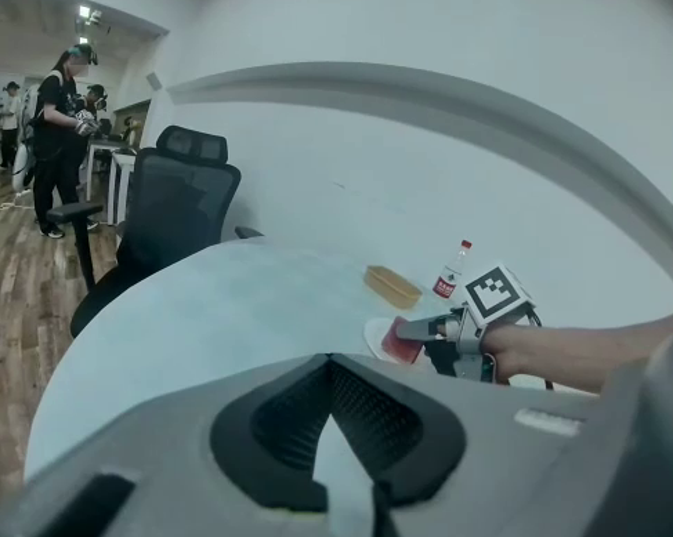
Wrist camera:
### Find the distance between point (380, 210) and the camera. Measure in meters.
0.858

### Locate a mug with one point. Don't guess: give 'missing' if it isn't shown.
missing

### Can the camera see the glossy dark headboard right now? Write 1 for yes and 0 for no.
0

### Where in the image can you see the meat? Don't guess: give 'missing' if it isn't shown.
(401, 344)

### Is there a black office chair in view? Write 1 for yes and 0 for no.
1

### Which one is farther, camera-wise: point (469, 245) or point (217, 122)?
point (217, 122)

